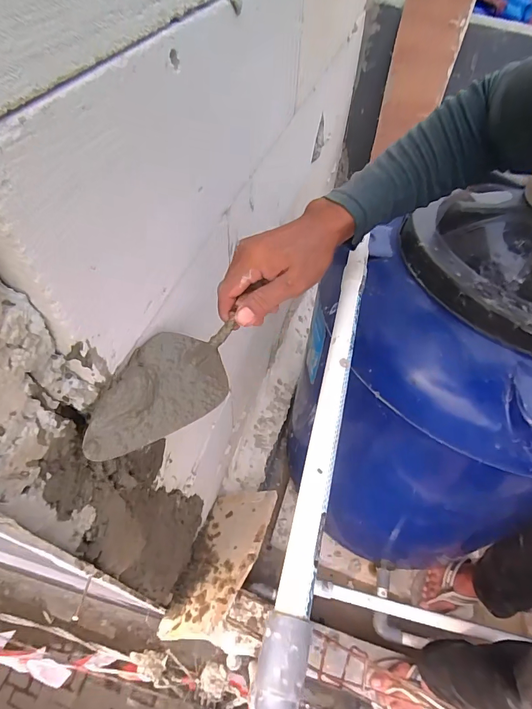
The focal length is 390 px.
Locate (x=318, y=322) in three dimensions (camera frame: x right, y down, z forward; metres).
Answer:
(0.101, -0.063, 0.748)

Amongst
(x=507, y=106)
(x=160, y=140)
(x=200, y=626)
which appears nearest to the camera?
(x=160, y=140)

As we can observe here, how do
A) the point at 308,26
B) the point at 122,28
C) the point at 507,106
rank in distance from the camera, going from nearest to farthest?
the point at 122,28 < the point at 507,106 < the point at 308,26

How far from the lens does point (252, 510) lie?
0.899m

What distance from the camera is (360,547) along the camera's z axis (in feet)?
3.417

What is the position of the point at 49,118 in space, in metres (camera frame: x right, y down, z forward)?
(-0.114, -0.124, 0.203)

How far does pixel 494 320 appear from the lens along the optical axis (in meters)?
0.516

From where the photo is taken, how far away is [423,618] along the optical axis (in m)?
0.763

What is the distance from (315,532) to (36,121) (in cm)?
32.9

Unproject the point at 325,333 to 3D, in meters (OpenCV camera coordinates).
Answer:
(0.108, -0.038, 0.702)

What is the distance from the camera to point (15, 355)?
0.249 metres

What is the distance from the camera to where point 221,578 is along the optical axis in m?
0.765

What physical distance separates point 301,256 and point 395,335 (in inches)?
11.38

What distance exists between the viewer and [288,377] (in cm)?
128.4

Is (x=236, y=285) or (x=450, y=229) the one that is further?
(x=450, y=229)

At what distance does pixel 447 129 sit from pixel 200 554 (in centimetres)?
87.3

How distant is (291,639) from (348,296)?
34.5 cm

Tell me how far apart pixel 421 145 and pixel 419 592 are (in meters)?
1.112

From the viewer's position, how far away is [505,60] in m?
1.120

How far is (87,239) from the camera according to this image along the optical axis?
0.862ft

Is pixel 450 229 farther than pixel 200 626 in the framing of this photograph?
No

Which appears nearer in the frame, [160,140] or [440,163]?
[160,140]

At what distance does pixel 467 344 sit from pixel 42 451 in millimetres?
528
